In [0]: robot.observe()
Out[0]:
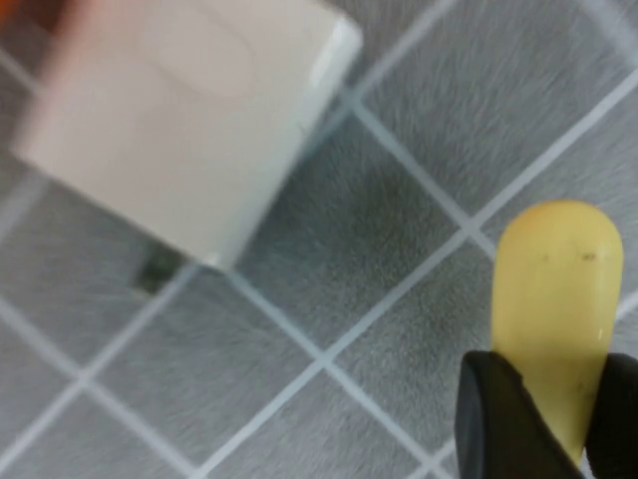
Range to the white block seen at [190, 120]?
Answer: 4.5 inches
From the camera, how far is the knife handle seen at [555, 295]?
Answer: 4.2 inches
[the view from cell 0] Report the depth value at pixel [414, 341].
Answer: 6.8 inches
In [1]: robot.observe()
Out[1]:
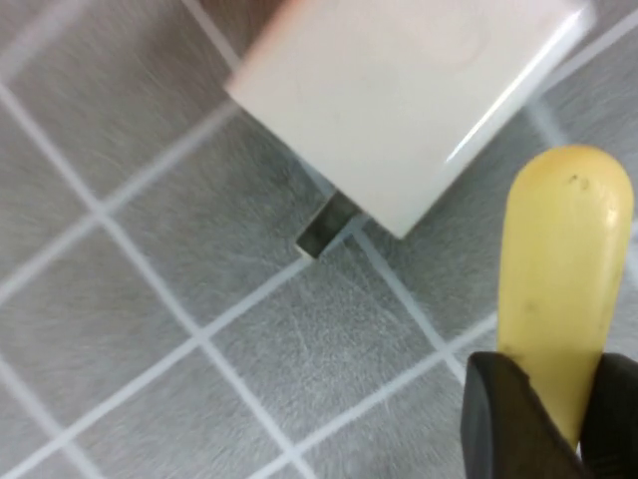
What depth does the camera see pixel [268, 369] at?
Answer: 7.1 inches
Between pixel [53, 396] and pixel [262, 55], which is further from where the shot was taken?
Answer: pixel [53, 396]
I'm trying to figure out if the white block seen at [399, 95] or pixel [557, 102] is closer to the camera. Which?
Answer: the white block seen at [399, 95]
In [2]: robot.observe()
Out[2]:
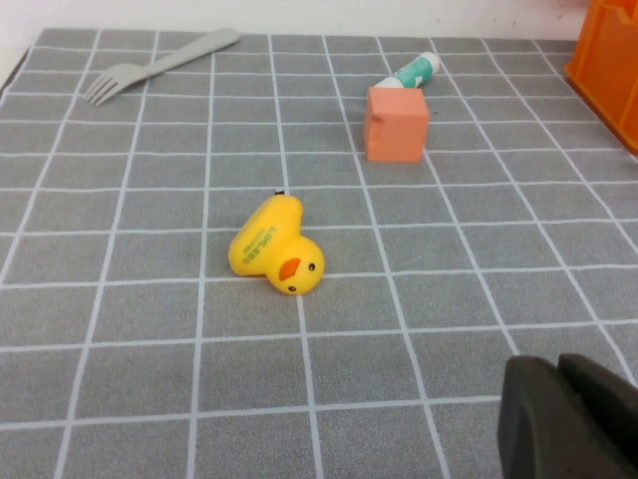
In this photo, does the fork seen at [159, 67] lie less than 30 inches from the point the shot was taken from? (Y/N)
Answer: Y
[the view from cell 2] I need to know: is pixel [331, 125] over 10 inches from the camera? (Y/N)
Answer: Y
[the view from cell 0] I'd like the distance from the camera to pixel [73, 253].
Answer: 6.8 inches
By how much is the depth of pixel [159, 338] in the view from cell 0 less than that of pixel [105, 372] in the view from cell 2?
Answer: 4.1 inches
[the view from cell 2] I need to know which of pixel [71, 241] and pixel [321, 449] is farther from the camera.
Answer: pixel [71, 241]
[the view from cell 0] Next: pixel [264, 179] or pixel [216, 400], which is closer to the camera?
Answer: pixel [264, 179]
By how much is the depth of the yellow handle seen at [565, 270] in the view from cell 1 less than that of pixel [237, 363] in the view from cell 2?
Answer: 7.3 inches
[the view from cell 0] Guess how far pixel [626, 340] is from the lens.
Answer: 6.7 inches
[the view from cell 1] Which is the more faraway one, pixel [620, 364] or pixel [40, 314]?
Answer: pixel [40, 314]
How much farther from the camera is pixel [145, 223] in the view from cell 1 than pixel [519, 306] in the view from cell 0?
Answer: 2.6 inches
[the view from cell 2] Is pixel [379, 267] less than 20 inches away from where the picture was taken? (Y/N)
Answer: Y
